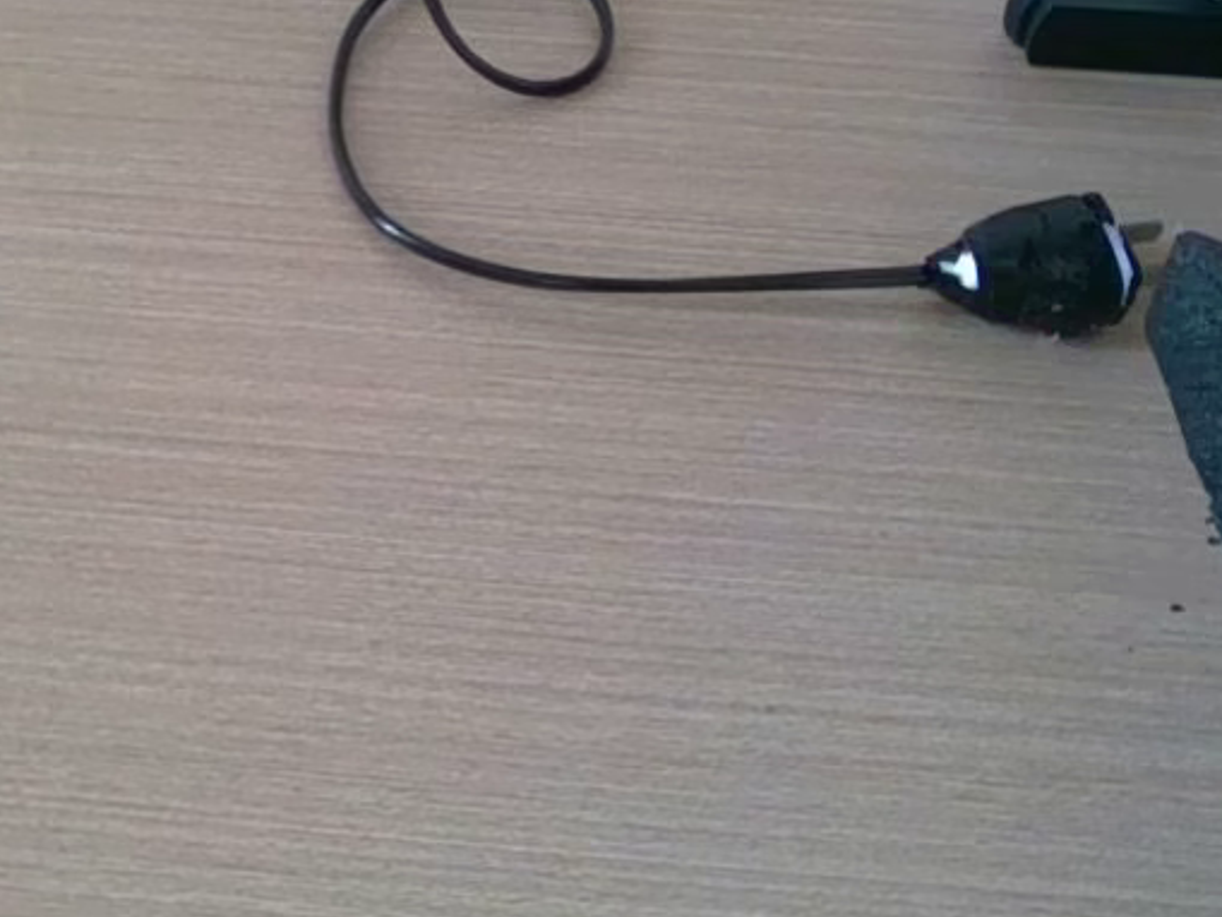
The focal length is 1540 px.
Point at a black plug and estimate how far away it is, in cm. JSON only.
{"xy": [1040, 272], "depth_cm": 32.5}
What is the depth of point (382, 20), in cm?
40.4
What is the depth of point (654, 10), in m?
0.407
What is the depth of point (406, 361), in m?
0.333
